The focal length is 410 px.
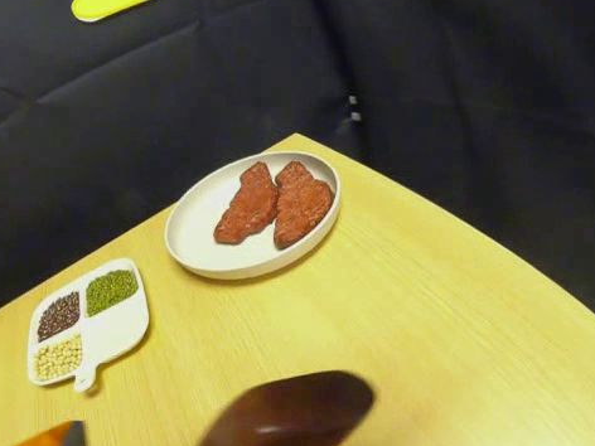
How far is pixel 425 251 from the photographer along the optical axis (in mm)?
336

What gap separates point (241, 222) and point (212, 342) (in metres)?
0.156

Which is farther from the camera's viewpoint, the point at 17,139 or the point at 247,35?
the point at 247,35

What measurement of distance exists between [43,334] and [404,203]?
16.65 inches

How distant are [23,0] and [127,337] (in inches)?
21.74

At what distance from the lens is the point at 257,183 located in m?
0.469

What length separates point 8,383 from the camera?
13.19 inches

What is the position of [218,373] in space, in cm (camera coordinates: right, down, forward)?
(-5.6, 13.5, 29.8)

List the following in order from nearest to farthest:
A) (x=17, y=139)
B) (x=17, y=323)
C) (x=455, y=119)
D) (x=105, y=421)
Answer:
(x=105, y=421), (x=17, y=323), (x=17, y=139), (x=455, y=119)

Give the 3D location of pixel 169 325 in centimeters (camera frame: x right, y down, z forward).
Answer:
(-11.6, 11.0, 35.4)

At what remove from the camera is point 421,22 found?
0.608 metres

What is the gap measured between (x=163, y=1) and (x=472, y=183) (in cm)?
65.5

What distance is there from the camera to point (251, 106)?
690mm

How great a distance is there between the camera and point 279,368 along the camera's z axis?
11.35 inches

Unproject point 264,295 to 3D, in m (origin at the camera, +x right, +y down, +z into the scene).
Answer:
(-0.028, 0.072, 0.354)

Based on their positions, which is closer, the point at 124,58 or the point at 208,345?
the point at 208,345

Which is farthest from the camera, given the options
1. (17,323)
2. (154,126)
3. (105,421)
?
(154,126)

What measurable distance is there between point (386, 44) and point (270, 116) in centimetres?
28.0

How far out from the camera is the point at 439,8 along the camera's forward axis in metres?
0.570

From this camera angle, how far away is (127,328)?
13.91 inches

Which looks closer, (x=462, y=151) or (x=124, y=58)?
(x=124, y=58)

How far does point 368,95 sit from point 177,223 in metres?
0.530

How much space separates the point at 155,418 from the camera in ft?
0.891
